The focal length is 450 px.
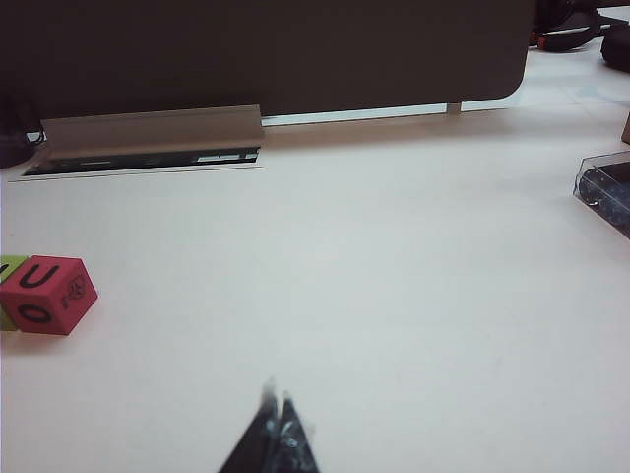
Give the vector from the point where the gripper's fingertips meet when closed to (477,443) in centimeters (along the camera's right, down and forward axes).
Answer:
(11.3, 10.1, 20.2)

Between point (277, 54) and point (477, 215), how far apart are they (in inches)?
15.75

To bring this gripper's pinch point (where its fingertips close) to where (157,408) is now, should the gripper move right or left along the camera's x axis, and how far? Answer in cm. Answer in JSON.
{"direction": "left", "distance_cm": 11.5}

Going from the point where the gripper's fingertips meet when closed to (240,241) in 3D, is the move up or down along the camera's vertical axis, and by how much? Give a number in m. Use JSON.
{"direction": "up", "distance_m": 0.029}

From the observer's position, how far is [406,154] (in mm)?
660

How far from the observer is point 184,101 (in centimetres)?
74.6

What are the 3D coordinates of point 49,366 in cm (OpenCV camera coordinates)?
(-23.1, 11.1, 38.2)

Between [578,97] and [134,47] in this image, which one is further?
[578,97]

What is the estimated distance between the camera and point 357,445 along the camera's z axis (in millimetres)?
303

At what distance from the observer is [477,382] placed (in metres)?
0.336

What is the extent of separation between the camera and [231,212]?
565mm

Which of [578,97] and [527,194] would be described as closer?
[527,194]

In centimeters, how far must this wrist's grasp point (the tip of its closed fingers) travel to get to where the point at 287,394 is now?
25.9

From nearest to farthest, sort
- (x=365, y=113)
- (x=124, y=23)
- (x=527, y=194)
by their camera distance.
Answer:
(x=527, y=194) → (x=124, y=23) → (x=365, y=113)

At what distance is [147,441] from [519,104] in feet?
2.480

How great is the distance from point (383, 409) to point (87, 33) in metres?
0.691

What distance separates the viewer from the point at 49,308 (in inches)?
15.47

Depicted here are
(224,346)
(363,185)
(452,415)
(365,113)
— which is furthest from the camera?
(365,113)

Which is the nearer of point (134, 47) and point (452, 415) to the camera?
point (452, 415)

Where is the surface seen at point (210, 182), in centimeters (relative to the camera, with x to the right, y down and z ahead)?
(-15.7, -7.4, 63.6)

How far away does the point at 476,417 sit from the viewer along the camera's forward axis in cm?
31.4

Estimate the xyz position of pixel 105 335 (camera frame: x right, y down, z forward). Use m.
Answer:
(-0.194, 0.091, 0.407)

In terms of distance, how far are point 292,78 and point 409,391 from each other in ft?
1.780

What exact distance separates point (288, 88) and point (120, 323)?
466 millimetres

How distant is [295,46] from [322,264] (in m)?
0.391

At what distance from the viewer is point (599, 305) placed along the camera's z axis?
389mm

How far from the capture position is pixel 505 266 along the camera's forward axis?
17.32 inches
